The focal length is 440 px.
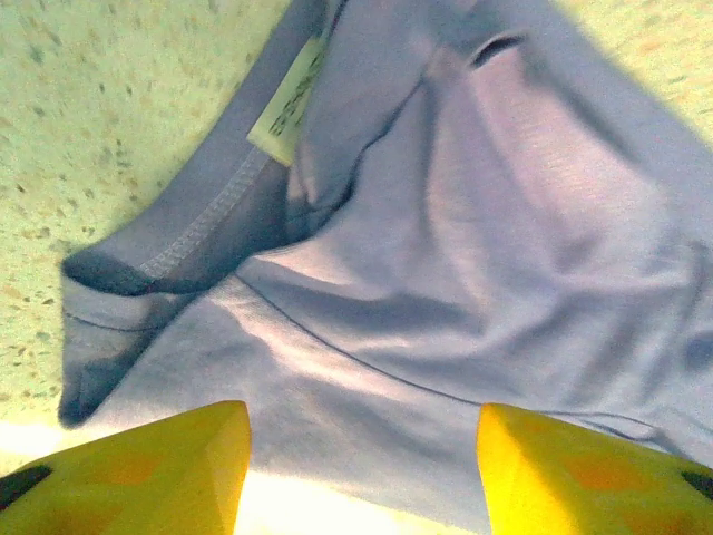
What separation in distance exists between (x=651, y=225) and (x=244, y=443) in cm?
16.9

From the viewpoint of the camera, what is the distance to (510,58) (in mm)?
153

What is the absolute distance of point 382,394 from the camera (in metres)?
0.15

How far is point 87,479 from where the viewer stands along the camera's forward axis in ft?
0.20

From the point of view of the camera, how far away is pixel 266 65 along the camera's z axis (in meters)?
0.14

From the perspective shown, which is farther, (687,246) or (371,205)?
(687,246)

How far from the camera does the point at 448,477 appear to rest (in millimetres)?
163

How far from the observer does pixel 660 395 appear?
18.9cm

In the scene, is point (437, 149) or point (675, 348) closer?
point (437, 149)

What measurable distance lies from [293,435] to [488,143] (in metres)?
0.12

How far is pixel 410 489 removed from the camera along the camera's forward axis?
6.33 inches

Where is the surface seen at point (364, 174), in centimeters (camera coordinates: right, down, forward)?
(0.3, -3.2, 15.2)

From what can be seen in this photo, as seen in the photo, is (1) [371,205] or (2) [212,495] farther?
(1) [371,205]

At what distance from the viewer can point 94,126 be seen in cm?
12.6

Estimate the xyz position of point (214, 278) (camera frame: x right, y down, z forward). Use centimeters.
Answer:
(-4.7, 0.4, 14.3)

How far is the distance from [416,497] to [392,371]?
0.05 m

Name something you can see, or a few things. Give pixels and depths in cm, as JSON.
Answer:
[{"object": "small pale tag", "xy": [287, 100], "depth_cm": 14.1}]

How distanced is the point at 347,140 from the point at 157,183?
6.3 cm
